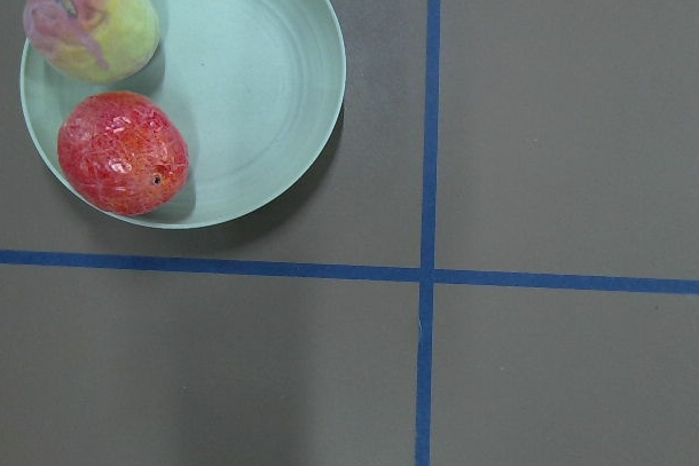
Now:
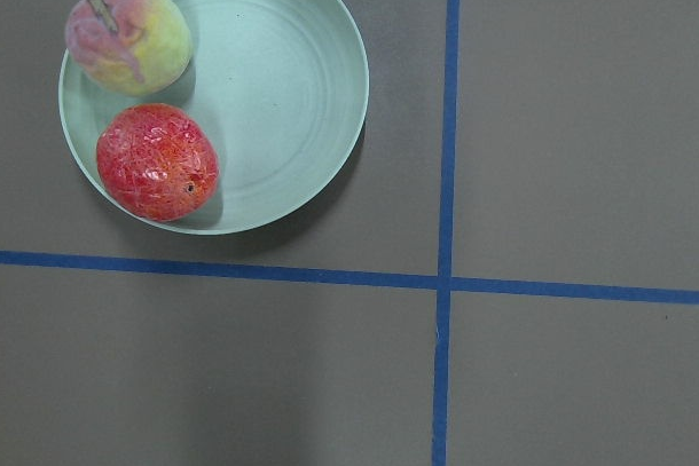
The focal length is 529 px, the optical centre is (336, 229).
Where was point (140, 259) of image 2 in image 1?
[110, 255]
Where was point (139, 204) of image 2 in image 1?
[103, 198]
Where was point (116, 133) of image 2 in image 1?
[77, 123]
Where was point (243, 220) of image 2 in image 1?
[216, 212]
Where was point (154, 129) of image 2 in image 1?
[116, 119]
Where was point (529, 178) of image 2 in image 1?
[515, 164]
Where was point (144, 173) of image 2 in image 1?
[107, 165]
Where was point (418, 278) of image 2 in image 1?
[400, 271]
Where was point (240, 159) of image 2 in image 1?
[212, 149]
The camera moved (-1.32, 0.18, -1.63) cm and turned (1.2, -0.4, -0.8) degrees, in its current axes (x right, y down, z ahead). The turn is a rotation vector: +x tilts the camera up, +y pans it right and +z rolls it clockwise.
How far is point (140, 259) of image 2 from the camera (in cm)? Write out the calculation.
In image 1: (110, 255)
Lens distortion: small
Without the rotation = (110, 255) rotated by (-1.2, 0.4, 0.8) degrees = (114, 263)
Parallax in x = 114 - 140 = -26 px
Pixels from centre = 114 - 336 = -222 px
Depth = (focal length * move right - pixels from centre * move ahead) / parallax = (529 * (-1.32) - (-222) * (-1.63)) / (-26) = (-698.28 - 361.86) / (-26) = -1060.14 / (-26) = 40.8 cm
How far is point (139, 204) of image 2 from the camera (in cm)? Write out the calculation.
In image 1: (103, 198)
Lens distortion: small
Without the rotation = (103, 198) rotated by (-1.2, 0.4, 0.8) degrees = (108, 206)
Parallax in x = 108 - 139 = -31 px
Pixels from centre = 108 - 336 = -228 px
Depth = (focal length * move right - pixels from centre * move ahead) / parallax = (529 * (-1.32) - (-228) * (-1.63)) / (-31) = (-698.28 - 371.64) / (-31) = -1069.92 / (-31) = 34.5 cm
